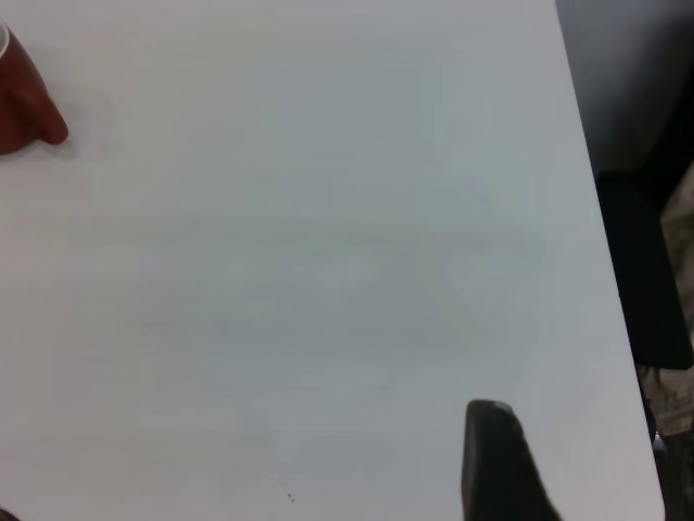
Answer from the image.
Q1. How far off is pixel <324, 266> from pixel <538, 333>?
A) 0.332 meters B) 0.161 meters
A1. B)

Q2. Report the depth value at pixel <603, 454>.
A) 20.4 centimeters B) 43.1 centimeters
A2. B)

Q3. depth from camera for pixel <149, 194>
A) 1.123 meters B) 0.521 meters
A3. B)

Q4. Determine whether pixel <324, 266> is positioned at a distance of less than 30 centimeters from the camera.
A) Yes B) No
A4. B)

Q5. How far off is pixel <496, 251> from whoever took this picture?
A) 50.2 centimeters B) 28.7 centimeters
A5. A)

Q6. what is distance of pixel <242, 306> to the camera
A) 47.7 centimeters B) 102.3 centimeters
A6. A)

